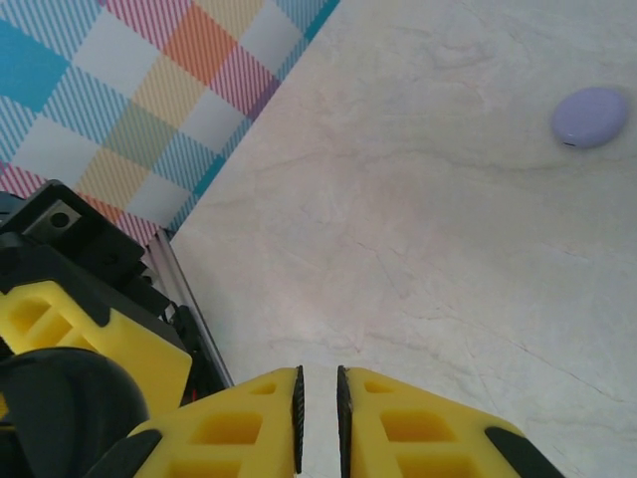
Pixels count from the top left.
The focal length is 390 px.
### What is the distance between the camera and point (243, 328) in meters? Format: JSON
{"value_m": 0.495}

### In terms of depth, which comes first from the camera: point (515, 364) or point (201, 38)? Format: JSON
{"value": "point (515, 364)"}

### I'd like the distance from the camera to point (236, 238). Use meters. Format: JSON
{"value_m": 0.573}

### Taking 0.86m as the threshold, is point (121, 146) beyond it from the camera? Format: JSON
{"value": false}

### Can you tell if point (52, 165) is more than 1m away from the camera? Format: JSON
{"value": false}

